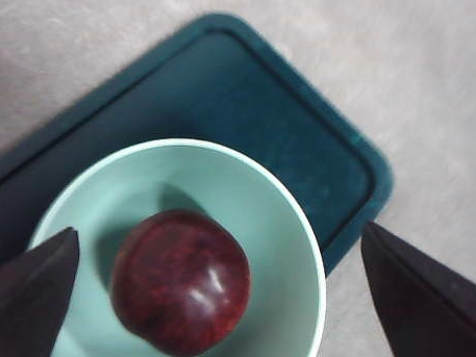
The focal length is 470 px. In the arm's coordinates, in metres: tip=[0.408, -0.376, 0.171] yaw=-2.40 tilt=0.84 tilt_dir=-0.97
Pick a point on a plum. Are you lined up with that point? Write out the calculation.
Plum: at (180, 281)
Spot straight below the gripper: (193, 285)
Gap right in the image ≈ -0.006 m
Gap up in the image ≈ 0.001 m
Image right, in the arm's axes = (cos(yaw), sin(yaw)) = (cos(-2.40), sin(-2.40)) = (-0.737, -0.675)
Image up, in the arm's axes = (-sin(yaw), cos(yaw)) = (0.675, -0.737)
Move = gap right * image right + gap up * image up = -0.006 * (-0.737, -0.675) + 0.001 * (0.675, -0.737) = (0.005, 0.003) m
New position = tip + move = (0.408, -0.376) + (0.005, 0.003) = (0.413, -0.373) m
Distance to move = sqrt(0.005^2 + 0.003^2) = 0.006 m
Lined up (within 0.02 m)? 0.006 < 0.02, so yes
